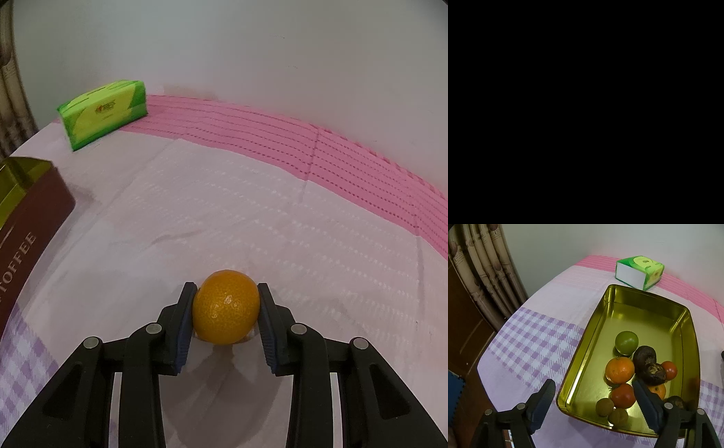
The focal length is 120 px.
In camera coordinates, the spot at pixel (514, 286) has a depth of 852 millimetres.
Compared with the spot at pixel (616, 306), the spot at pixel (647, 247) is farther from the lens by 82 millimetres.
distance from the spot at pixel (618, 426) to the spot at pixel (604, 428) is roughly 37 millimetres
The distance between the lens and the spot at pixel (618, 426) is 121 millimetres.
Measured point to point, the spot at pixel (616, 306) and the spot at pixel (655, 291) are 150 millimetres apart.
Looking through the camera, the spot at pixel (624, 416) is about 124 millimetres away.
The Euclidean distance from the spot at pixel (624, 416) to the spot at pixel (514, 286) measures 1095 millimetres.
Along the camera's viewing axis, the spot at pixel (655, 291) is 299 millimetres out.
